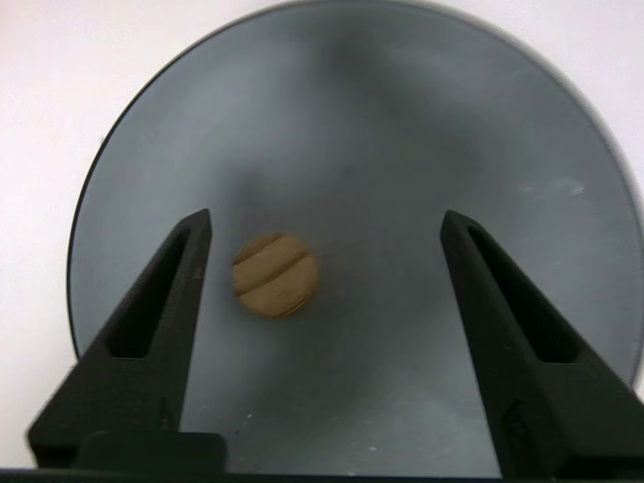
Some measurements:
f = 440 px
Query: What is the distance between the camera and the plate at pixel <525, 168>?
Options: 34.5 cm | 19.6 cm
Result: 19.6 cm
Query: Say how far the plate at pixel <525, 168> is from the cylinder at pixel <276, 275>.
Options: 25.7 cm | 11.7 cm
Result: 11.7 cm
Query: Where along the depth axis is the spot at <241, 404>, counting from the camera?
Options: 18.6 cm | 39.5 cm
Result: 18.6 cm
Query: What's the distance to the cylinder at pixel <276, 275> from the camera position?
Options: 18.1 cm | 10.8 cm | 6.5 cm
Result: 18.1 cm
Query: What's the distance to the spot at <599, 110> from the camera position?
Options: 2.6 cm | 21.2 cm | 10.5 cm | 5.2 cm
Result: 21.2 cm
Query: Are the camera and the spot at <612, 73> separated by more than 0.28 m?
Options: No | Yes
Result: No
